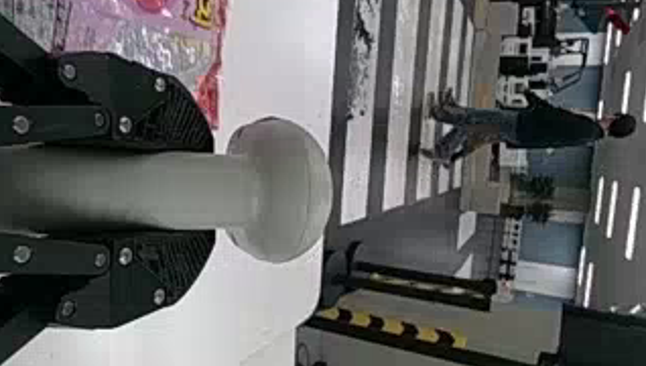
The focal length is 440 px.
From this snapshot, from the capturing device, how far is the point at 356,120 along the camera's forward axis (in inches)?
105.22

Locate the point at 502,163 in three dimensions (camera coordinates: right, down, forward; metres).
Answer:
(3.715, -0.399, 8.873)

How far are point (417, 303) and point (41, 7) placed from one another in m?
2.572

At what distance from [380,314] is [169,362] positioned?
2162mm

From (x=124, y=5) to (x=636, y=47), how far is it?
10.795 metres

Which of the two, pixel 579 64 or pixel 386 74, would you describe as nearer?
pixel 386 74

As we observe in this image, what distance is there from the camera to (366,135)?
2.854 meters

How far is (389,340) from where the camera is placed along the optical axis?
1531 millimetres

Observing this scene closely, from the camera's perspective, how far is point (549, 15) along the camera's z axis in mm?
8967

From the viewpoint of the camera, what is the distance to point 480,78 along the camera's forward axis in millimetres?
6562

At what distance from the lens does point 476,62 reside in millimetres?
6356

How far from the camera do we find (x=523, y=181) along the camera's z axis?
565.99 inches

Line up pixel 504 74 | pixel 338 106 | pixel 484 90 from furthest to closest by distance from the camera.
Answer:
1. pixel 504 74
2. pixel 484 90
3. pixel 338 106

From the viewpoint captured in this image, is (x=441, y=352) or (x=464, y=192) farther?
(x=464, y=192)

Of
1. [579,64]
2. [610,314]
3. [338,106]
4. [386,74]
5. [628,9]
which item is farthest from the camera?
[579,64]

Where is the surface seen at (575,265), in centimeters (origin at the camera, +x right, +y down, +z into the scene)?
(834.3, 271.8, 1393.5)

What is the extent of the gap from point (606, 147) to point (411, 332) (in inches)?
447.16

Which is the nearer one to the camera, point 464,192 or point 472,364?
point 472,364

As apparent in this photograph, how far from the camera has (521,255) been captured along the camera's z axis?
14856 mm

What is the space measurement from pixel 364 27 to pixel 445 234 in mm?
3654

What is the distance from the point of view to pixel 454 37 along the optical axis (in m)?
4.886

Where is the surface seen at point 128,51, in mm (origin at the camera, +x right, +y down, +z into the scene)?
(-130, -88, 306)

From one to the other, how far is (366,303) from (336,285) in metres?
0.224
